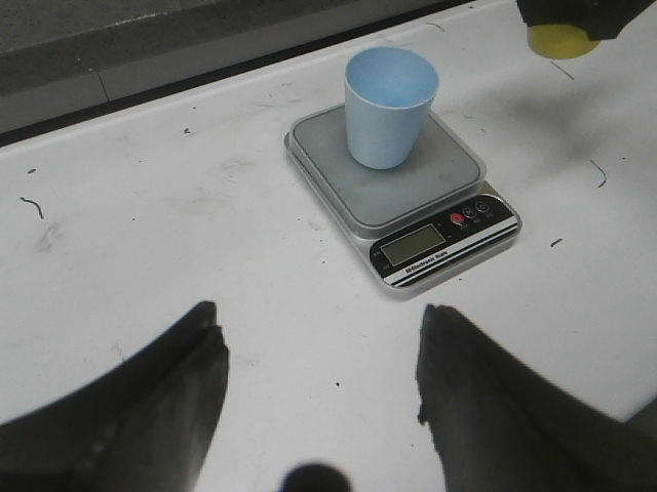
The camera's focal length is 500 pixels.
> Give the true size of the cup along its longest axis. Give it in inches.
~4.0 in
> In the actual world, the scale located at column 400, row 185 is how far from the cup located at column 390, row 108 (inches)?
~3.4 in
> Quick check: the cup wider than 3.4 in? True or false?
false
> Estimate the camera's range to the scale. Give it in inches.
~17.3 in
> From where this photo was taken, how far away is the cup (inches)?
~14.7 in
